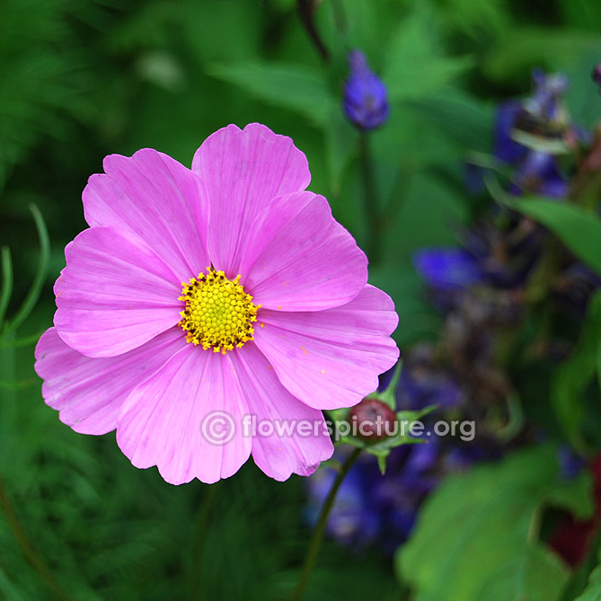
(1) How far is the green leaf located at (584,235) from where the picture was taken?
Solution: about 0.268 metres
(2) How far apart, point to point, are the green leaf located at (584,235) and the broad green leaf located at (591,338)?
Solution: about 0.026 metres
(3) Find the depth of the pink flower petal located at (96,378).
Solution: about 0.214 metres
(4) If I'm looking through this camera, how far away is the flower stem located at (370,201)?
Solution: about 0.313 metres
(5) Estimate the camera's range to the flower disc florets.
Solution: about 0.220 metres
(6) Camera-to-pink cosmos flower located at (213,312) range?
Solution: about 0.220 metres
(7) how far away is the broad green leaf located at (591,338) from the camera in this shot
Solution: about 0.271 metres
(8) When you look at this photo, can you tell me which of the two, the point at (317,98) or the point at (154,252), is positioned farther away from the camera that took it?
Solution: the point at (317,98)
